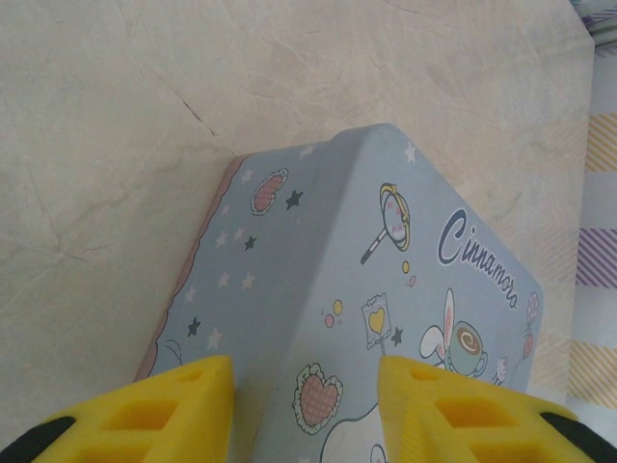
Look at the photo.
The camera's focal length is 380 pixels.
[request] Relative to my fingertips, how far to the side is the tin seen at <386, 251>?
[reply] 2.4 cm right, roughly.
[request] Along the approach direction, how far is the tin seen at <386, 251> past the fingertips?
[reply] Approx. 3.0 cm.
